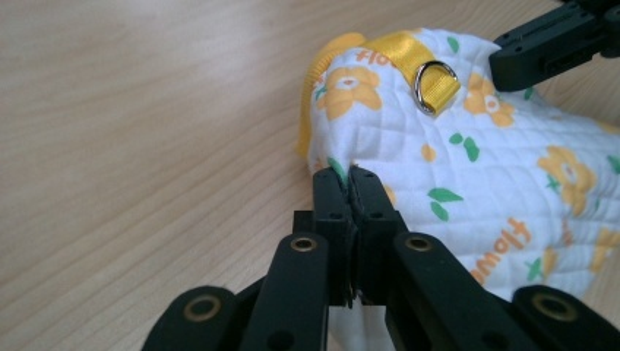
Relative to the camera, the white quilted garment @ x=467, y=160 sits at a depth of 10.9 cm.
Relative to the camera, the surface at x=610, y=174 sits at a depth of 13.0 cm.
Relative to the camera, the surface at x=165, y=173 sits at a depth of 18.0 cm.
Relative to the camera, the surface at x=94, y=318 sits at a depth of 13.6 cm.
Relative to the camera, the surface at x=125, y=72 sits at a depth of 22.1 cm.
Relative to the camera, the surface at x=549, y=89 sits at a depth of 26.5 cm.
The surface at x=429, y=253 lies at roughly 6.5 cm from the camera.
